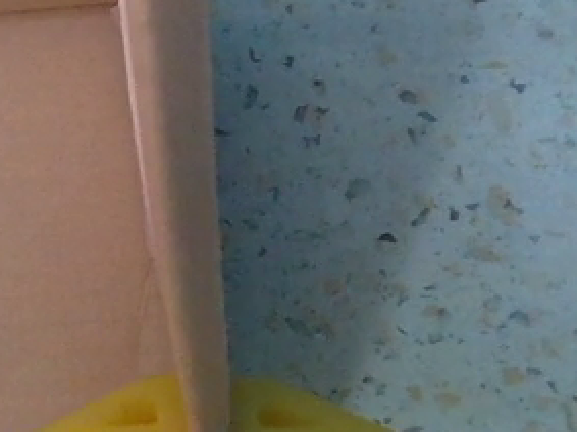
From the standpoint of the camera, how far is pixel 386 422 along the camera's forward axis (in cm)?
11.9

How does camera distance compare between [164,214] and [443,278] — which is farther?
[443,278]

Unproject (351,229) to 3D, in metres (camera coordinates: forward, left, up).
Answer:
(0.118, -0.009, -0.002)

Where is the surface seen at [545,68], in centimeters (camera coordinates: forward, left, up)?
(11.3, -3.5, 2.1)

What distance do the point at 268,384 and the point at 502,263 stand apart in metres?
0.04

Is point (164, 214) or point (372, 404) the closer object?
point (164, 214)

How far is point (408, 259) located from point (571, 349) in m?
0.02

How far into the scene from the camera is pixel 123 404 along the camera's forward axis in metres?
0.08

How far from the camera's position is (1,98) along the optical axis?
10.8cm

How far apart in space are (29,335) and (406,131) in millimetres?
61

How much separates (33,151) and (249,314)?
40 millimetres

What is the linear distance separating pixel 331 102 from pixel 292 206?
0.053ft

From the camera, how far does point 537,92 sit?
11.3 cm

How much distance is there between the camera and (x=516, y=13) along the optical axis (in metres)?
0.11

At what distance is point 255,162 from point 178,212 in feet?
0.16

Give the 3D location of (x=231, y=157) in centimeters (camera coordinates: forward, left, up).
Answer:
(11.9, 0.9, 0.9)

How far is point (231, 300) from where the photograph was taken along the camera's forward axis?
0.12 m

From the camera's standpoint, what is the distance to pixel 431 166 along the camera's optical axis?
0.380 ft

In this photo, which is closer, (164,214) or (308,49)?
(164,214)

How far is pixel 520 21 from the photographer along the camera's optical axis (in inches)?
4.43

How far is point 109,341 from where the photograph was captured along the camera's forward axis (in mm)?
113
